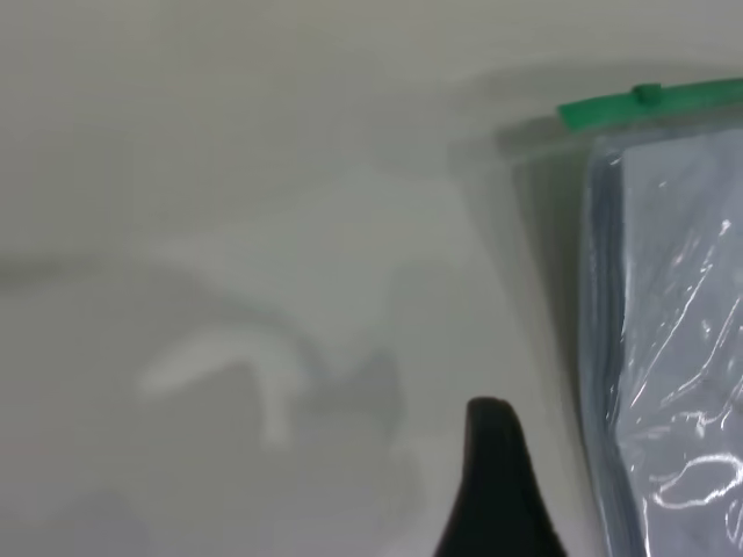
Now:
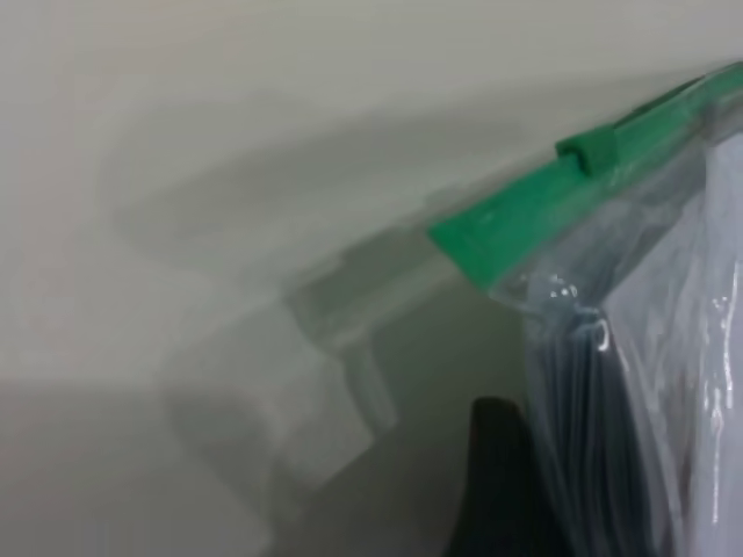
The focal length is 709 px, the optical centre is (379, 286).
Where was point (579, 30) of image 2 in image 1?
[684, 41]
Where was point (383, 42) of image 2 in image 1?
[566, 34]
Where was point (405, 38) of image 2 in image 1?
[578, 33]
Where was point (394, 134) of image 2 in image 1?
[560, 79]
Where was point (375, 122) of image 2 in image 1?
[552, 72]
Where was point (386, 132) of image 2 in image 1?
[556, 78]
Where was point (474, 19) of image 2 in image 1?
[618, 27]
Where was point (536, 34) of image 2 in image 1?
[654, 40]
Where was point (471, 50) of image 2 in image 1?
[613, 44]
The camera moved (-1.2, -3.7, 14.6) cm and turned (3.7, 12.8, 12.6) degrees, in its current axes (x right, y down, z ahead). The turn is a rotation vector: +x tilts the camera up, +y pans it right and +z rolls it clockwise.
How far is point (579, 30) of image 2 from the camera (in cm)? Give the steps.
Same point in image 1: (684, 41)
Lens distortion: small
Corrected for the turn = (684, 41) rotated by (-3.7, -12.8, -12.6) degrees = (457, 65)
Disparity in x = 457 - 579 = -122 px
Pixels from centre = 457 - 379 = 78 px
Depth = (focal length * move right - pixels from centre * move ahead) / disparity = (709 * (-1.2) - 78 * 14.6) / (-122) = (-850.8 - 1138.8) / (-122) = -1989.6 / (-122) = 16.3 cm
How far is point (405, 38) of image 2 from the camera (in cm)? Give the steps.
Same point in image 1: (578, 33)
Lens distortion: small
Corrected for the turn = (578, 33) rotated by (-3.7, -12.8, -12.6) degrees = (362, 71)
Disparity in x = 362 - 405 = -43 px
Pixels from centre = 362 - 379 = -17 px
Depth = (focal length * move right - pixels from centre * move ahead) / disparity = (709 * (-1.2) - (-17) * 14.6) / (-43) = (-850.8 - (-248.2)) / (-43) = -602.6 / (-43) = 14.0 cm
